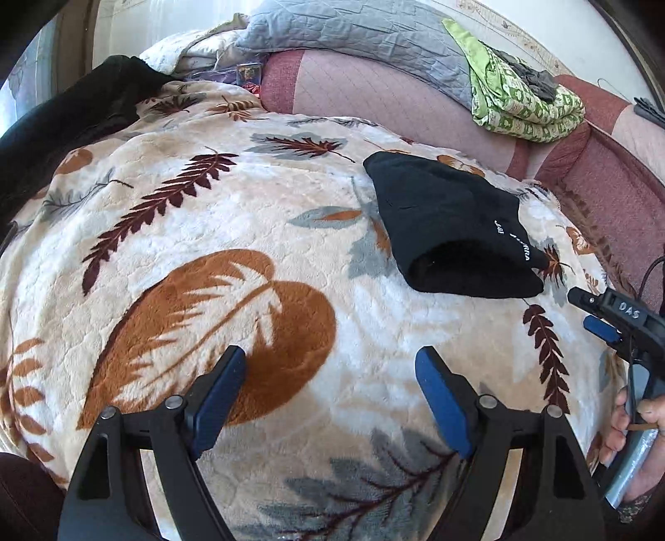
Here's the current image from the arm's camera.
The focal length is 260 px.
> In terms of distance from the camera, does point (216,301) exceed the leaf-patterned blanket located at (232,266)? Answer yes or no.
no
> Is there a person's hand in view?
Yes, at the right edge.
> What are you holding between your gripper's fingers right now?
Nothing, they're empty.
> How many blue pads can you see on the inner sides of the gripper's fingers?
There are two blue pads, one on each finger.
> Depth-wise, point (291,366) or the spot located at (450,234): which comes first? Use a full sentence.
In the depth comparison of point (291,366) and the spot located at (450,234), the closer one is point (291,366).
